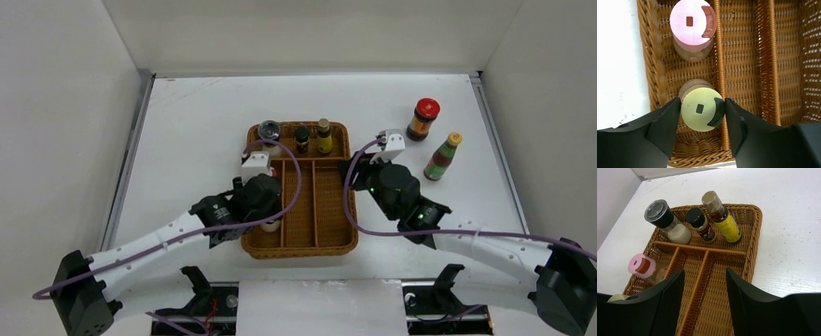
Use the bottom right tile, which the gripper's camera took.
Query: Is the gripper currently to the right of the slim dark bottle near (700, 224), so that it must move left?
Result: Yes
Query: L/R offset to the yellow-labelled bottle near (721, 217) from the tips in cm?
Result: 2.8 cm to the right
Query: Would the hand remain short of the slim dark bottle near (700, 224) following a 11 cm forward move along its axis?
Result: Yes
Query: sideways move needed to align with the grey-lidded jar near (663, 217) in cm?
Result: 9.6 cm to the left
